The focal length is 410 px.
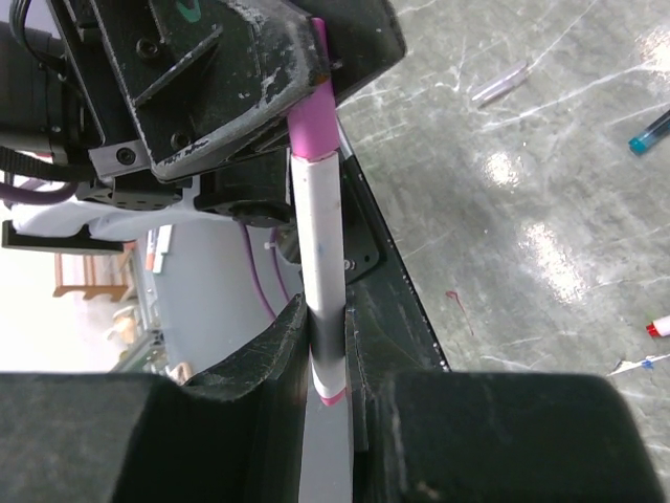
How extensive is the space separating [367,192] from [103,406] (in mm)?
384

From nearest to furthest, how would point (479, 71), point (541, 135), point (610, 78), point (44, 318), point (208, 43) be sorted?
point (208, 43)
point (610, 78)
point (541, 135)
point (479, 71)
point (44, 318)

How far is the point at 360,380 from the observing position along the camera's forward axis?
72 mm

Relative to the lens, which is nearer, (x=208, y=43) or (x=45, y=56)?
(x=208, y=43)

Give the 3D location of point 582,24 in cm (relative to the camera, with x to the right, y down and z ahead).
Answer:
(16.5, -15.5, 28.0)

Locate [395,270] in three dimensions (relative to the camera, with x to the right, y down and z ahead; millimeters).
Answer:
(48, 20, 379)

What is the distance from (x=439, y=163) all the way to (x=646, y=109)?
5.79 inches

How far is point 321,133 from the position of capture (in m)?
0.098

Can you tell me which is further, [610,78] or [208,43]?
[610,78]

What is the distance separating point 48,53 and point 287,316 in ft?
0.552

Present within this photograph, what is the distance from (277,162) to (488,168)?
168 mm

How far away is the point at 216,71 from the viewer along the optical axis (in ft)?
0.355

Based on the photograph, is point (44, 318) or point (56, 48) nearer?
point (56, 48)

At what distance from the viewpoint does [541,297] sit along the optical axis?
29.2 cm

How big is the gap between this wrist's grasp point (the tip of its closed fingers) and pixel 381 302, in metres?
0.244

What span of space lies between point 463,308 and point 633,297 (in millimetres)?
117

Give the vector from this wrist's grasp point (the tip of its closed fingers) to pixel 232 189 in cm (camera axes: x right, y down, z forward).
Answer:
(-8.1, -6.5, 17.1)

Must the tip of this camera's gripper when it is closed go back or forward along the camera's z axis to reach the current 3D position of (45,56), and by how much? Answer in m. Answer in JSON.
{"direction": "forward", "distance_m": 0.028}

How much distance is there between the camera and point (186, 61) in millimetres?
110

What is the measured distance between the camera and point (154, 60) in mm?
127

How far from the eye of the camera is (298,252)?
1.531 feet

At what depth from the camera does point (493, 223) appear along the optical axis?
1.045 ft

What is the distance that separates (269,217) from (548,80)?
9.21 inches

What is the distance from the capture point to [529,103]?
30.3 centimetres

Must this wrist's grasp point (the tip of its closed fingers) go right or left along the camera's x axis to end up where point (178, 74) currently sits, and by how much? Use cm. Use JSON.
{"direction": "left", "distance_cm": 4.1}

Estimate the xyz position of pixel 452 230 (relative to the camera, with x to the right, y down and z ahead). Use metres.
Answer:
(0.091, -0.016, 0.343)

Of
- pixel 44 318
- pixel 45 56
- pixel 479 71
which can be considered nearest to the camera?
pixel 45 56
